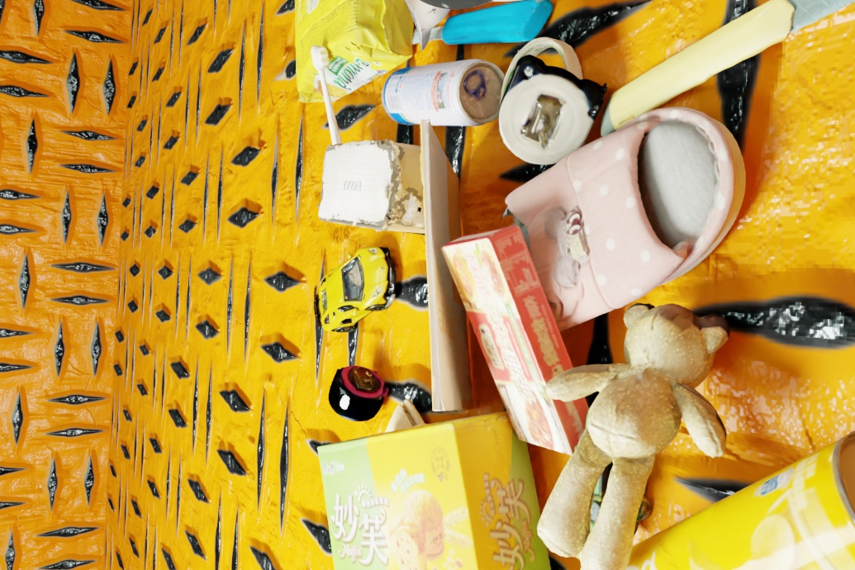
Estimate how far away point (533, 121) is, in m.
0.51
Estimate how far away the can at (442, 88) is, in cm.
65.7
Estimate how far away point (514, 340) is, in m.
0.50
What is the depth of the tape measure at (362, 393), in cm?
77.1
